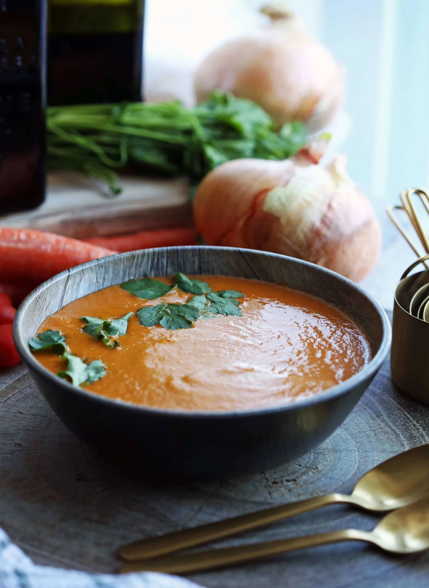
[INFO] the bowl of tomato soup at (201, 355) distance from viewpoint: 37.8 cm
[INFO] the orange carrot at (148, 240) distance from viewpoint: 58.5 cm
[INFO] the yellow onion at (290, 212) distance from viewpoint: 50.1 cm
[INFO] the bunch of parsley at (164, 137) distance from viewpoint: 63.2 cm
